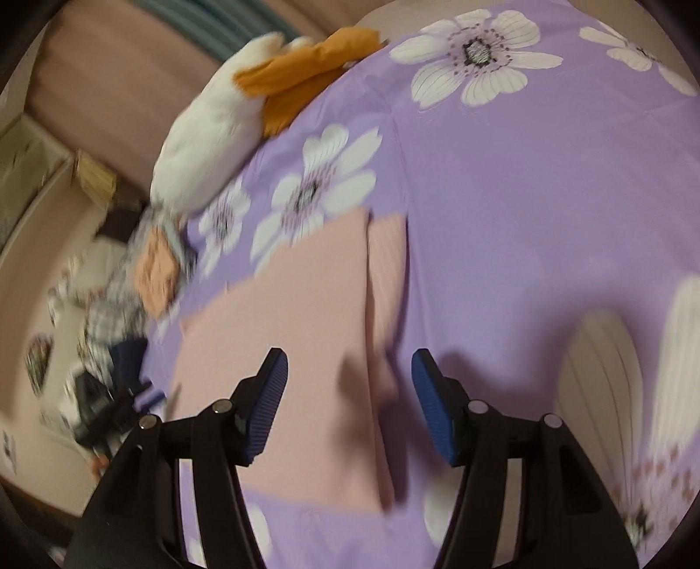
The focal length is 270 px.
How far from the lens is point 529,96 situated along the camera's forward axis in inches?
6.86

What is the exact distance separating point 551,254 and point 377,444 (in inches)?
5.80

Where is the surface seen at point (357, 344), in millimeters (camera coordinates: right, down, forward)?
(4, 38, 175)

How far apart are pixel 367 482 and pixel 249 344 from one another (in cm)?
18.6

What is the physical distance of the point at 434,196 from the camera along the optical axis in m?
0.203

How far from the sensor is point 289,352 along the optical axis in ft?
0.709

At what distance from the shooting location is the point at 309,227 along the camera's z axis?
1.010 feet

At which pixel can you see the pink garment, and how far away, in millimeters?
(285, 328), 234 millimeters

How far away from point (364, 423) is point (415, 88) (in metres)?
0.398

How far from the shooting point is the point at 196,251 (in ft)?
2.133

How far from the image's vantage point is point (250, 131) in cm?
42.4

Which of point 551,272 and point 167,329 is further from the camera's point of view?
point 167,329

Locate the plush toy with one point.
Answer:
(210, 145)

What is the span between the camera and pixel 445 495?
4.00 inches

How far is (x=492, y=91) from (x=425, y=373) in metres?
0.304

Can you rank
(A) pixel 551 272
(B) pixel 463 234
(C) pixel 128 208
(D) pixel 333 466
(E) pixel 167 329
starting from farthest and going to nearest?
(C) pixel 128 208 > (E) pixel 167 329 > (B) pixel 463 234 > (D) pixel 333 466 > (A) pixel 551 272

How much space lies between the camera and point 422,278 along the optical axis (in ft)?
0.577

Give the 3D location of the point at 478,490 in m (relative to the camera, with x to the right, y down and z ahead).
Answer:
(0.029, 0.047, 0.043)

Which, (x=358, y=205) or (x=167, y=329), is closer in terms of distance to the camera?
(x=358, y=205)
